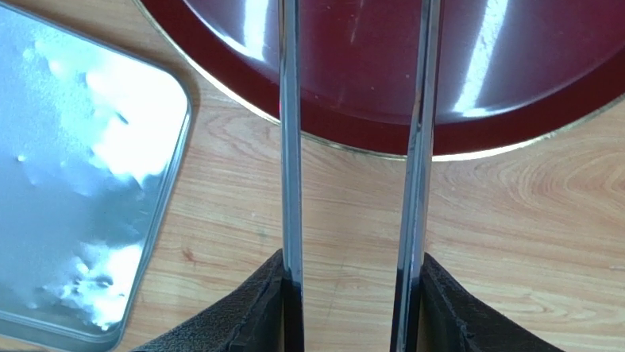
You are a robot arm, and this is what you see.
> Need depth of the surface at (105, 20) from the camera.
Approximately 0.253 meters
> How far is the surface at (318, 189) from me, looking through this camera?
Approximately 0.286 meters
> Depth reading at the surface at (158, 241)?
Approximately 0.300 meters
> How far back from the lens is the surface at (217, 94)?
Approximately 0.266 meters
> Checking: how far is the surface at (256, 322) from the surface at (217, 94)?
Approximately 0.191 meters
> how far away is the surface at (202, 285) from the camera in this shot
Approximately 0.312 meters
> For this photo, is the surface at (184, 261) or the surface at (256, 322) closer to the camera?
The surface at (256, 322)
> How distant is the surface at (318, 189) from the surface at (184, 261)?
Approximately 0.090 meters
